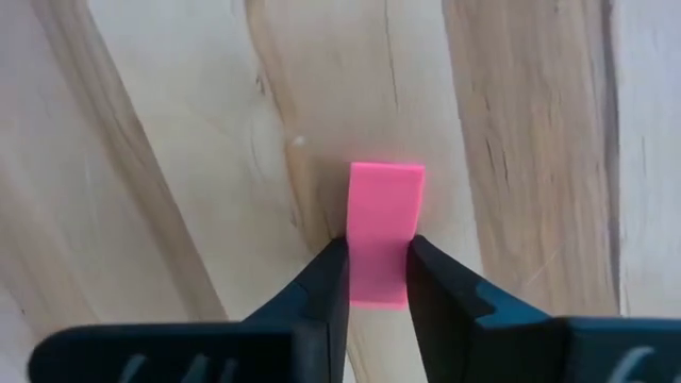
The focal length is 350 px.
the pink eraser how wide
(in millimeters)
18 mm.
